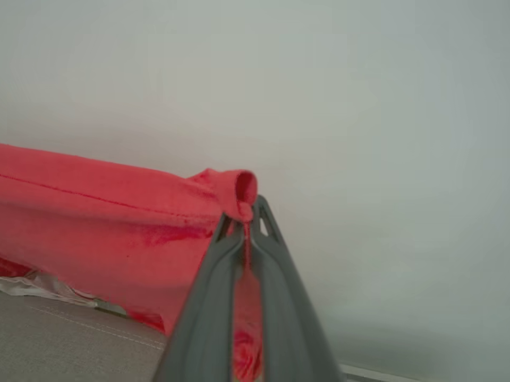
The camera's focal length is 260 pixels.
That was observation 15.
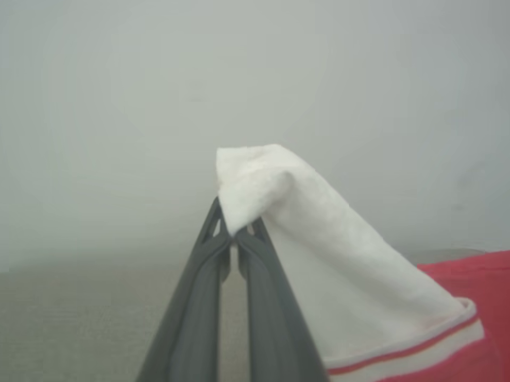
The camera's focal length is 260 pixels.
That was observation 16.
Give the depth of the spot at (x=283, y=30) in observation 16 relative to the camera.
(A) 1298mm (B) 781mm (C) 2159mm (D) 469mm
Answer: (D) 469mm
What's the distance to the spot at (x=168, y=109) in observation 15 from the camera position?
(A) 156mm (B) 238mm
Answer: (B) 238mm
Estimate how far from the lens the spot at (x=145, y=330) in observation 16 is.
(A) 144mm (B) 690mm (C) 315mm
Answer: (C) 315mm
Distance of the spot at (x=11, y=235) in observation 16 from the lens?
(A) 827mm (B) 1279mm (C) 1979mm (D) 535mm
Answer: (D) 535mm
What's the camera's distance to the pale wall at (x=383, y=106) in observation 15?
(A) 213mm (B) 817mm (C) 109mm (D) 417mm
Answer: (A) 213mm
